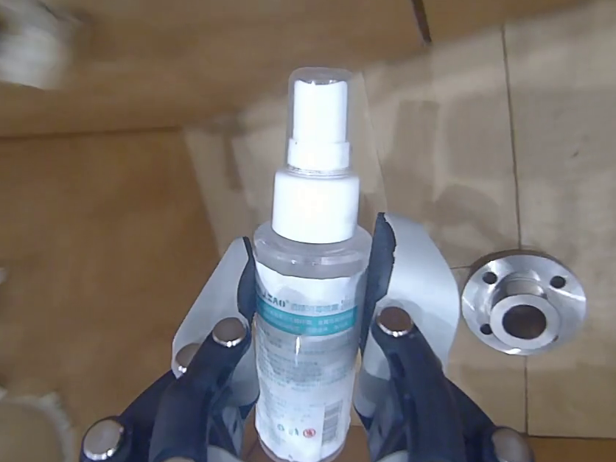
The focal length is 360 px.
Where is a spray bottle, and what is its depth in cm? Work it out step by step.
Position in the image: (314, 250)
Edge pixels: (256, 268), (365, 268)
Span in the image = 365 - 256 = 109 px
Actual span ~ 3.2 cm
Distance from the camera = focal length * actual span / span in the image = 360 * 3.2 / 109 = 10.6 cm
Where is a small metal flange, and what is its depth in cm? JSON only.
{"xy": [523, 303], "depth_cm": 15.7}
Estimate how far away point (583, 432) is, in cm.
18.6
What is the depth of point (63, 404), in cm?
13.6
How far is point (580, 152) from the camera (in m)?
0.15
